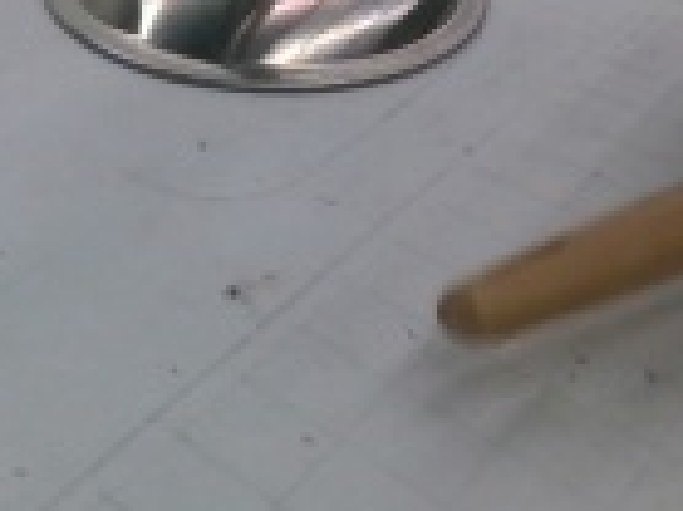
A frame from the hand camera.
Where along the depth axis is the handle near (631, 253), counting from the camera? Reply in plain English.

The camera sees the handle near (631, 253) at a depth of 9.0 in.

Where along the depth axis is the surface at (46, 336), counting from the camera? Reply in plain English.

The camera sees the surface at (46, 336) at a depth of 8.9 in.

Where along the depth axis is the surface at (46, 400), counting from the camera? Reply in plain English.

The camera sees the surface at (46, 400) at a depth of 8.4 in.

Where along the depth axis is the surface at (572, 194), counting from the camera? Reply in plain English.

The camera sees the surface at (572, 194) at a depth of 11.2 in.

